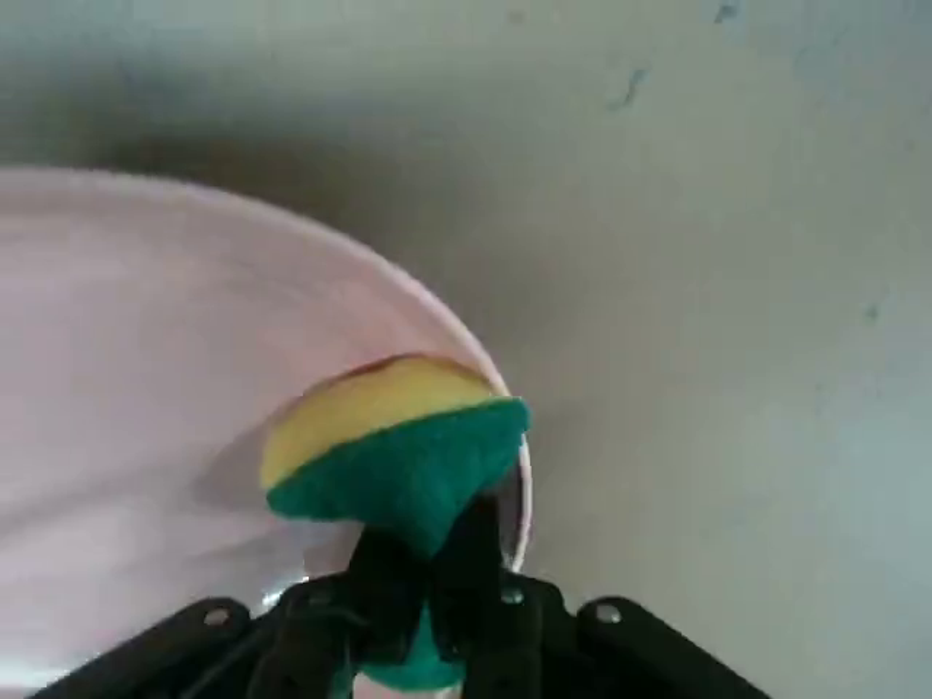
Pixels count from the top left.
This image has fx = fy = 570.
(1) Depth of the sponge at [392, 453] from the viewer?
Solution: 13.4cm
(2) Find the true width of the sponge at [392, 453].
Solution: 5.9cm
